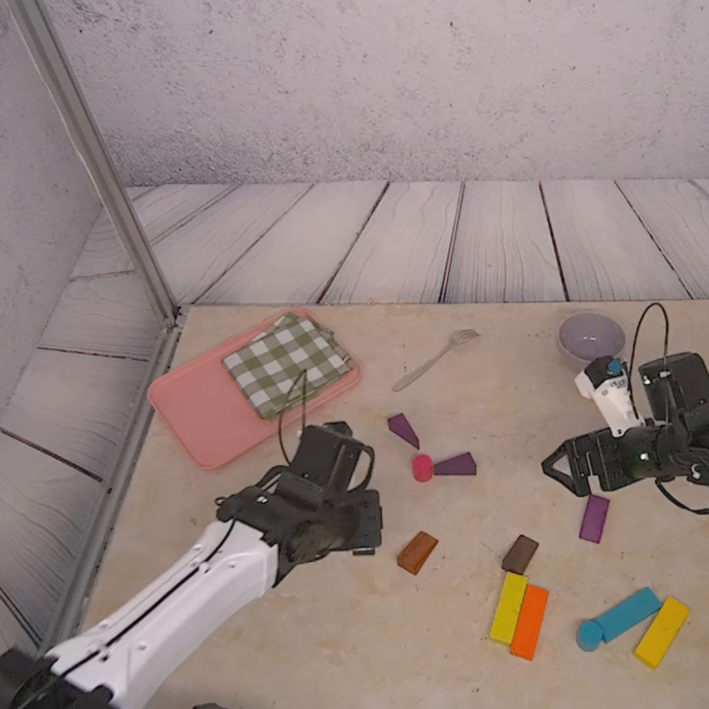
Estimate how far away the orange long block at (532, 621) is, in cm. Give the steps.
Real size: about 9.0 cm
Endpoints: (522, 656), (541, 586)
Size in pixels = sqrt((541 - 522)^2 + (656 - 586)^2) = 73 px
Focal length: about 680 px
Distance = focal length * real size / size in pixels = 680 * 9.0 / 73 = 83.8 cm
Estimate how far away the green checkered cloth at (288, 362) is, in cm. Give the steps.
Real size: about 17.8 cm
Endpoints: (242, 389), (333, 334)
Size in pixels = sqrt((333 - 242)^2 + (389 - 334)^2) = 106 px
Distance = focal length * real size / size in pixels = 680 * 17.8 / 106 = 114.2 cm
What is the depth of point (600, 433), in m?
0.770
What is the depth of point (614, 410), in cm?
77.1
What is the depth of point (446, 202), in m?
1.110
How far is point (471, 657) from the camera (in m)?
0.846
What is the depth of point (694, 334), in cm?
119.9
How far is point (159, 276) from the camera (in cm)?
120.7
